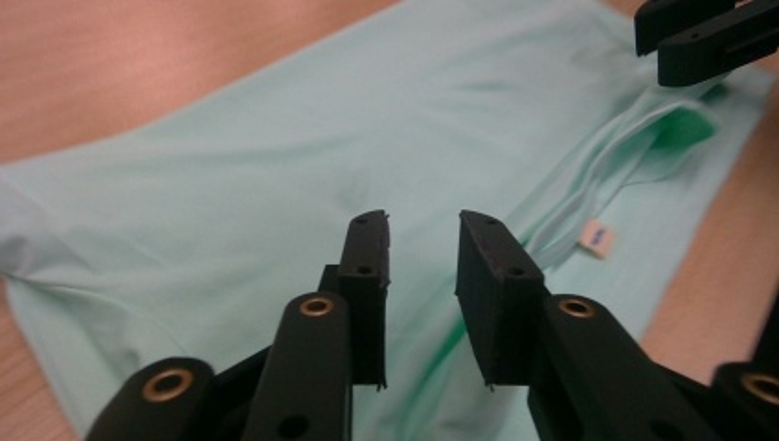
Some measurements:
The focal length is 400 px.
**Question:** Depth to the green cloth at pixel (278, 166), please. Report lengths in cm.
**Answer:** 17.2 cm

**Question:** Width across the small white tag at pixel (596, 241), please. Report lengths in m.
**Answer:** 0.013 m

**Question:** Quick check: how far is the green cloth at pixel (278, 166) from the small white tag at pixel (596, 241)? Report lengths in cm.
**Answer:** 13.7 cm

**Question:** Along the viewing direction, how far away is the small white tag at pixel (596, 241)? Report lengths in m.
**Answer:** 0.164 m

